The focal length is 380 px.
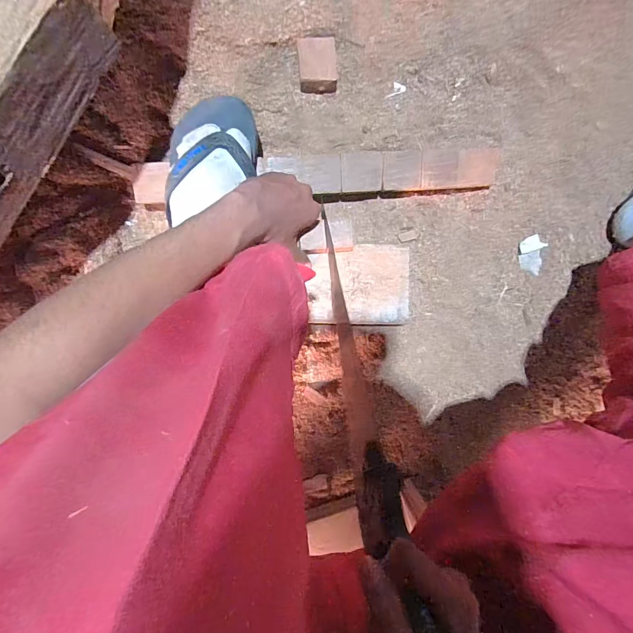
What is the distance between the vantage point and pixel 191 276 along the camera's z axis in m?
0.325

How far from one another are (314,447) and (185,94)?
555 mm

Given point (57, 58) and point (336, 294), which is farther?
point (336, 294)

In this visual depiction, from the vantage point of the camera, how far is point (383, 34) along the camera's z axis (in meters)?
0.528

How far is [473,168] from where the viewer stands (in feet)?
1.833

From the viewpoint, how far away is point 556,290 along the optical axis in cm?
59.1

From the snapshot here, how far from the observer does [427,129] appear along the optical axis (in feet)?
1.797

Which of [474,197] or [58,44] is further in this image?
[474,197]

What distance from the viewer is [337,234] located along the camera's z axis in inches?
19.37

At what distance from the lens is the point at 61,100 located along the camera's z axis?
0.332 metres

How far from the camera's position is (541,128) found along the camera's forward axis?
572 mm

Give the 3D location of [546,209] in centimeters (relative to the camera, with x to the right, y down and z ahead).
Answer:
(35.9, -16.7, 58.8)

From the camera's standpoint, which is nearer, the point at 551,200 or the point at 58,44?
the point at 58,44

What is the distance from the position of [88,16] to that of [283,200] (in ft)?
0.747

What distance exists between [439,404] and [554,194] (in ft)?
1.233

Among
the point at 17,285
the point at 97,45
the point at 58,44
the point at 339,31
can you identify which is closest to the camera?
the point at 58,44

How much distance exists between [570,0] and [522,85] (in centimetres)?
13.0

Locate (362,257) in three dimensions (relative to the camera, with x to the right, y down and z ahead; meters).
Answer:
(0.065, -0.083, 0.532)

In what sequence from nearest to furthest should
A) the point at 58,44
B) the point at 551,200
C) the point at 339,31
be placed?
1. the point at 58,44
2. the point at 339,31
3. the point at 551,200

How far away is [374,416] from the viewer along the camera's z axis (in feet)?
2.030

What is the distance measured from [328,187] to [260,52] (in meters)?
0.207

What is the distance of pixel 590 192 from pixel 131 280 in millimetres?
664

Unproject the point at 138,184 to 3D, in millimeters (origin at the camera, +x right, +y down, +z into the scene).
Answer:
(-236, -175, 501)
